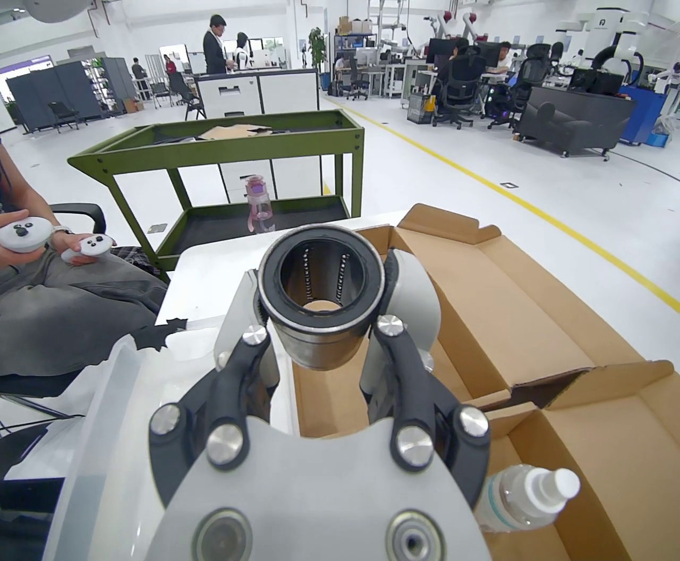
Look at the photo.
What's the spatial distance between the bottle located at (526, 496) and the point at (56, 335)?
73.9cm or so.
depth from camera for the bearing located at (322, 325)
I'd say 9.6cm.
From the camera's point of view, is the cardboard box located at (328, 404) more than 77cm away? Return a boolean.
false
